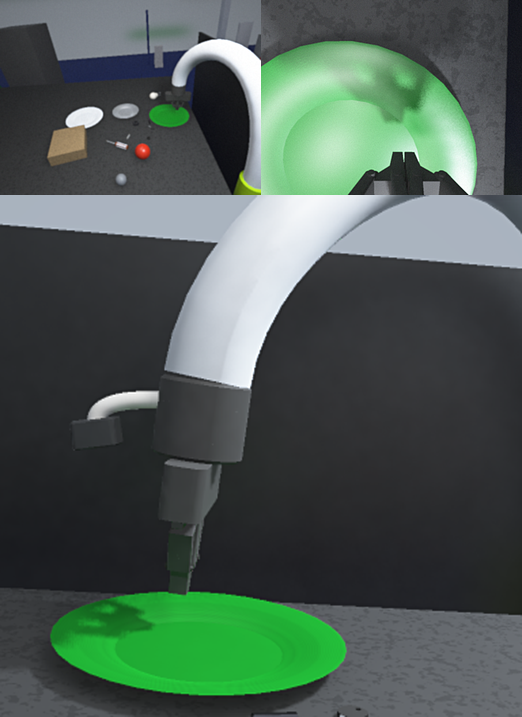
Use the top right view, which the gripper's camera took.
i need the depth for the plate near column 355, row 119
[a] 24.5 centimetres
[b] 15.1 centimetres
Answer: [b] 15.1 centimetres
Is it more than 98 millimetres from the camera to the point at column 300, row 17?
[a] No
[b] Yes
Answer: [b] Yes
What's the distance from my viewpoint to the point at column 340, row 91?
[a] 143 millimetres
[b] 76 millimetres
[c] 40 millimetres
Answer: [a] 143 millimetres
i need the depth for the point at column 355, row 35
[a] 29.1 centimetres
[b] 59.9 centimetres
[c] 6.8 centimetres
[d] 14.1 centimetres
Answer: [d] 14.1 centimetres
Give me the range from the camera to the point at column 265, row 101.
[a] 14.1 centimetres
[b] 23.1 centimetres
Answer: [a] 14.1 centimetres
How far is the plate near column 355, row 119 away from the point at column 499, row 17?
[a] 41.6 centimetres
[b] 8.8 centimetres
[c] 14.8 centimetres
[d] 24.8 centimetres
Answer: [c] 14.8 centimetres
